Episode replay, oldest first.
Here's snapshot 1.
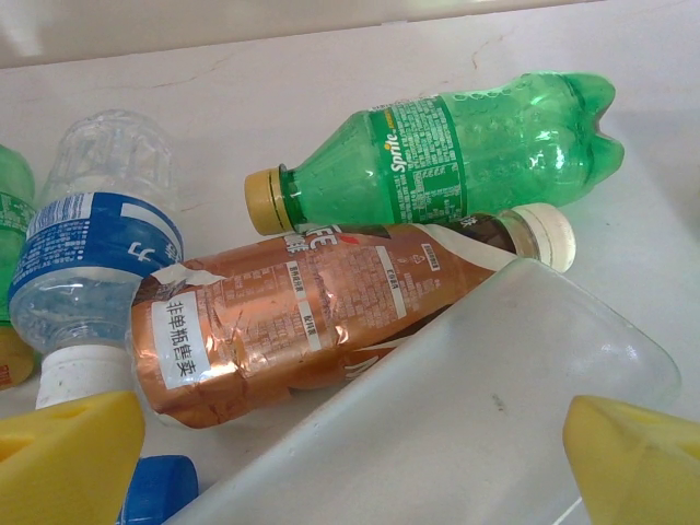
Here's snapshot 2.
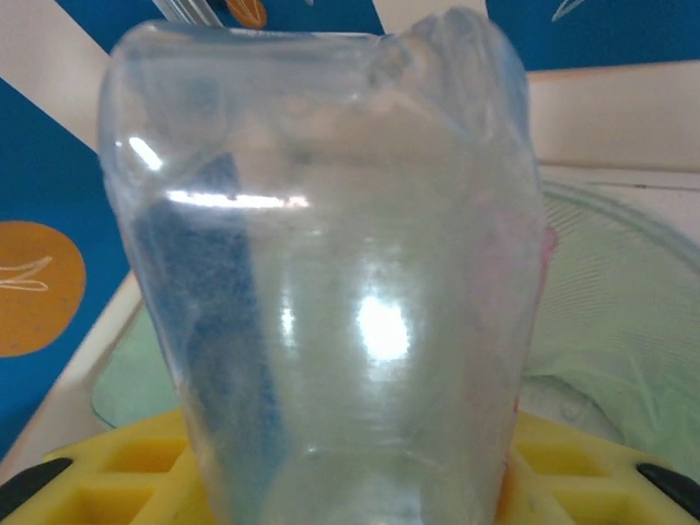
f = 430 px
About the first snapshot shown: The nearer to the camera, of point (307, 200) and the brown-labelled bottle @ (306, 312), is the brown-labelled bottle @ (306, 312).
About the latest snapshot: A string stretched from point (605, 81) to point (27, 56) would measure 61 centimeters.
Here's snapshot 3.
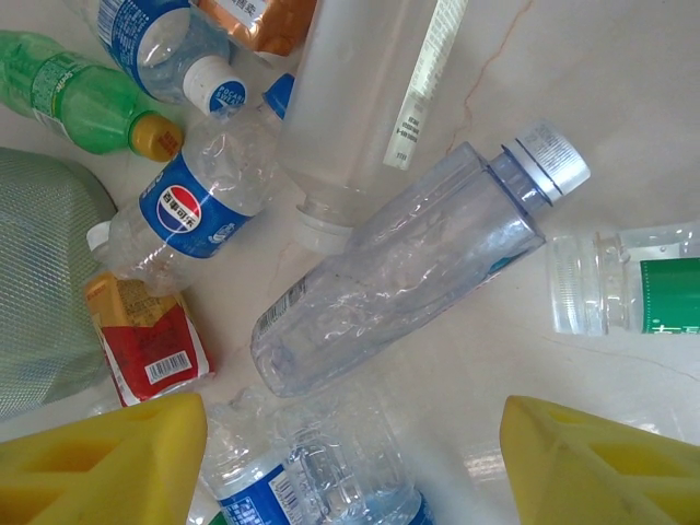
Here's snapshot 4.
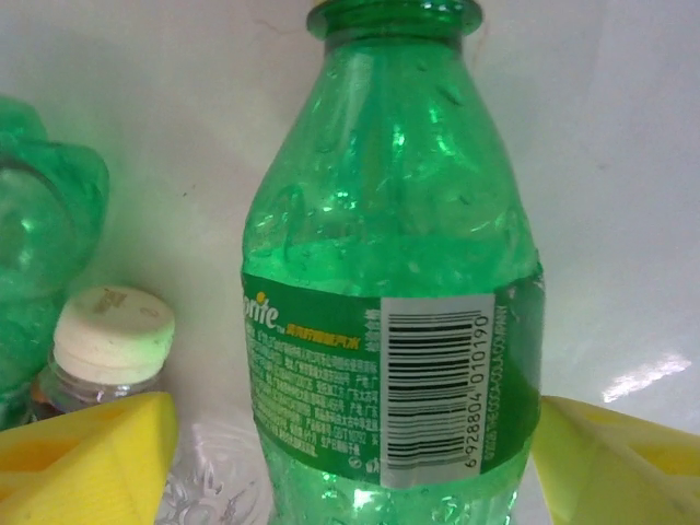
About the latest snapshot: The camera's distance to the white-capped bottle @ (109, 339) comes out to 12 centimeters.
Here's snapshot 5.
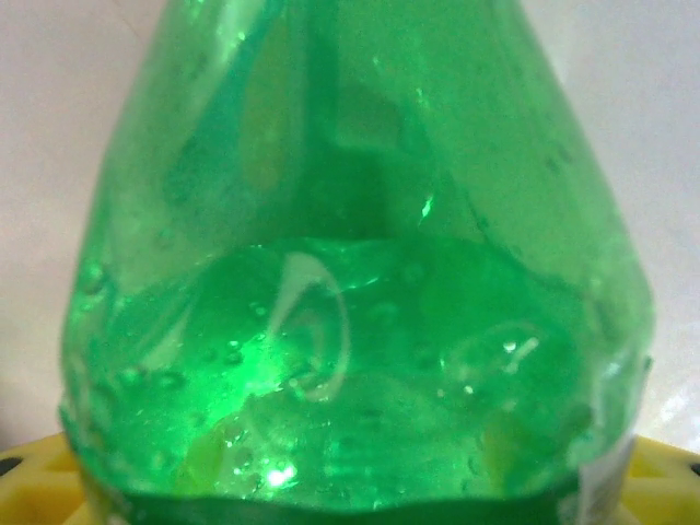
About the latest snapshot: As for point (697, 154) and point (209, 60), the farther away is point (209, 60).
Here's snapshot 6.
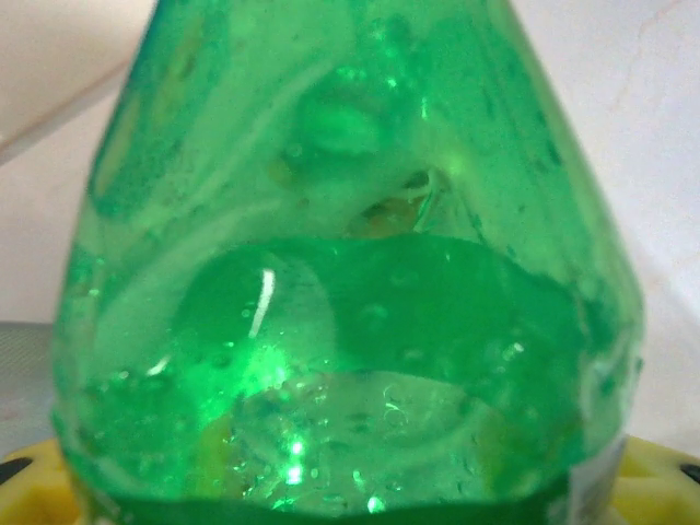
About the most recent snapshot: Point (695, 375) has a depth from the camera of 28 centimeters.
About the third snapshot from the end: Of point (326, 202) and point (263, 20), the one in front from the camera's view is point (326, 202).
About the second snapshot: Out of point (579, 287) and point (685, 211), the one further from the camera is point (685, 211).
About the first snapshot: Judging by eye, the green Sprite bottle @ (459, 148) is 17 centimeters from the camera.
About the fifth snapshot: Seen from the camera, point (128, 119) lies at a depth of 13 centimeters.
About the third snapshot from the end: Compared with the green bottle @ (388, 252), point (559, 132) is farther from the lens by 3 centimeters.
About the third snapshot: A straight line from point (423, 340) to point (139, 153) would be 22 centimeters long.
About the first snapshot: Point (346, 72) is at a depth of 33 centimeters.
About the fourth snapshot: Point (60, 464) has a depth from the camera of 6 centimeters.
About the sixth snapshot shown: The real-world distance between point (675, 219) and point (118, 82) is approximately 56 centimeters.
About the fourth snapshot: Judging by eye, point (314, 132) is 8 centimeters from the camera.
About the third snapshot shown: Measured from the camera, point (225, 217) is 24 centimeters away.
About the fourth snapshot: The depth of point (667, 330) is 11 centimeters.
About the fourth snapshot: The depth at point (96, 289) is 13 centimeters.
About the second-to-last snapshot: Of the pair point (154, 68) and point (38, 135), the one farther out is point (154, 68).
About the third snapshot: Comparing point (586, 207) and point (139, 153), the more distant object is point (139, 153).
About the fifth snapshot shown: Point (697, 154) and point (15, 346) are 16 centimeters apart.
